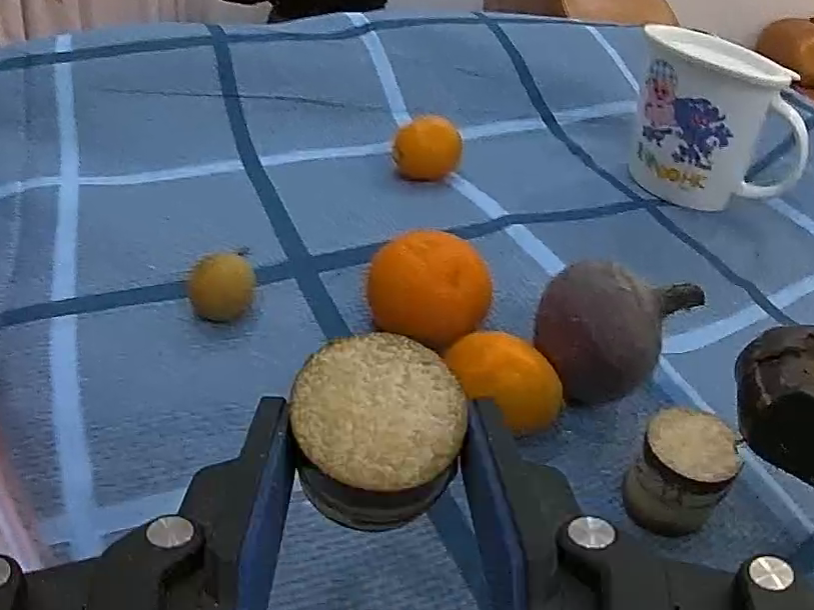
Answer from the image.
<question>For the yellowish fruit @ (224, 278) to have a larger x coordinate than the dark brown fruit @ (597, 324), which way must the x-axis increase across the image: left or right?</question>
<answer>Left</answer>
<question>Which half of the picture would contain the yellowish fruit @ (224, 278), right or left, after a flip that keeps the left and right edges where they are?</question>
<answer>Left</answer>
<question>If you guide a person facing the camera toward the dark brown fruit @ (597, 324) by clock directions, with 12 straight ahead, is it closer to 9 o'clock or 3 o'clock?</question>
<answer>9 o'clock</answer>
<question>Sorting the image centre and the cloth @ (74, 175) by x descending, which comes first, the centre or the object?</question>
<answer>The centre</answer>
